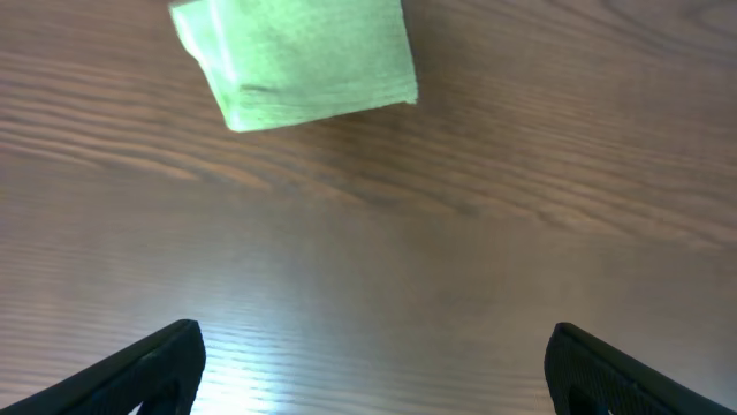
side shift to align with the lime-green cloth @ [305, 59]	left by 5.1 centimetres
the lime-green cloth @ [305, 59] vert. offset from the tool axis, wrist cam	up by 4.8 centimetres
the lime-green cloth @ [305, 59] forward offset from the gripper tips along the gripper's axis	24.0 centimetres
